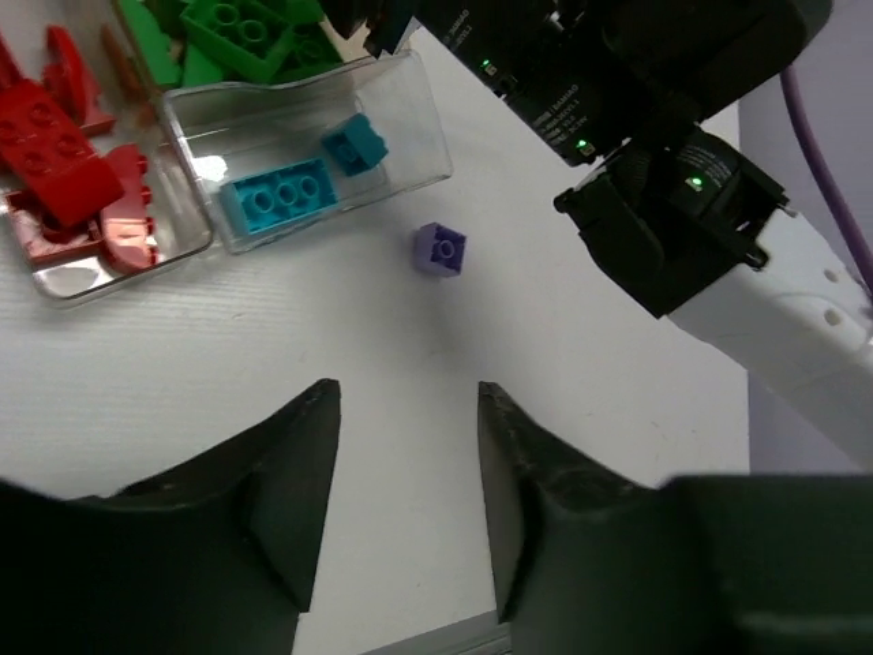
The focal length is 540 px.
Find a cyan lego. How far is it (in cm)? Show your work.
Position in the image: (280, 197)
Edges: (227, 212), (330, 182)
Size in pixels = sqrt((330 - 227)^2 + (212 - 182)^2) = 107 px
Physical size ≈ 6.8 cm
Depth = focal length * physical size / size in pixels = 540 * 6.8 / 107 = 34.3 cm
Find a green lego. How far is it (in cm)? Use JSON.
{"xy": [153, 44], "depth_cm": 27.3}
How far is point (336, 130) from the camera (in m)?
0.347
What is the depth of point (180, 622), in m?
0.061
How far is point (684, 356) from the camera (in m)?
0.632
